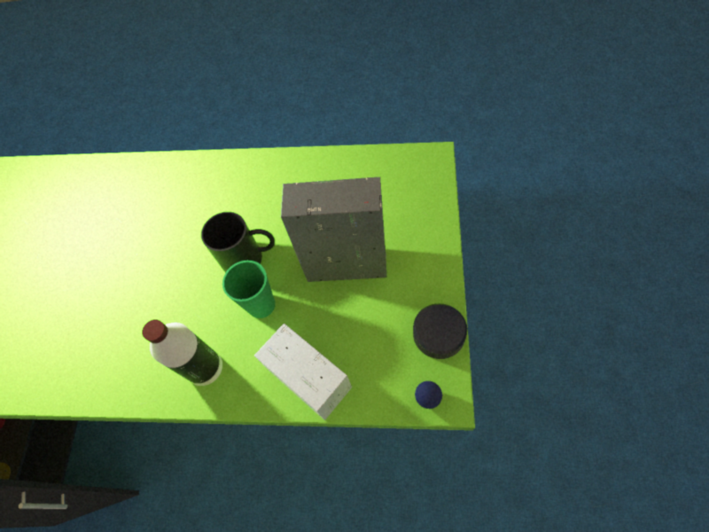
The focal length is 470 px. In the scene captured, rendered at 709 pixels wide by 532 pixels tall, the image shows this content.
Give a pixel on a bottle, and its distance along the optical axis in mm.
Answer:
[183, 352], 662 mm

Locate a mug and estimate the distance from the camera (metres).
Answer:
(228, 235), 0.866 metres

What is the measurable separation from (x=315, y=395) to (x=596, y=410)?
1249 mm

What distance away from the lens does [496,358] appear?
1657 mm

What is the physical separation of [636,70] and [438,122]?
971mm

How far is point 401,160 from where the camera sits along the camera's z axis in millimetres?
952

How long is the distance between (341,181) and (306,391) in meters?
0.306

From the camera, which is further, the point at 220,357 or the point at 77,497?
the point at 77,497

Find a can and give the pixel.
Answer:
(440, 331)

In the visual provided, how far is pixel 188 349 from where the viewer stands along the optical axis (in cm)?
66.8

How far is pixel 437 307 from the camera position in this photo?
76.3 centimetres

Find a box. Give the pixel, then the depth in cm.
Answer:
(304, 371), 69.5 cm

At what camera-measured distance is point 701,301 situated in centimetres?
168.4

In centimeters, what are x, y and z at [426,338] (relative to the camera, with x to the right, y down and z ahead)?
(11.3, 11.3, 74.1)

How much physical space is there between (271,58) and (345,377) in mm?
2239

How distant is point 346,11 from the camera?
8.594 feet

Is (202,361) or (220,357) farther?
(220,357)

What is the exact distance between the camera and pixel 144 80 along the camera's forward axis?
251.0 centimetres

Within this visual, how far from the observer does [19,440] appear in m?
1.456

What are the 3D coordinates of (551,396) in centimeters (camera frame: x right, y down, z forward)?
(65.9, 43.7, 158.2)

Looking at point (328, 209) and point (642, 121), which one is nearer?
point (328, 209)
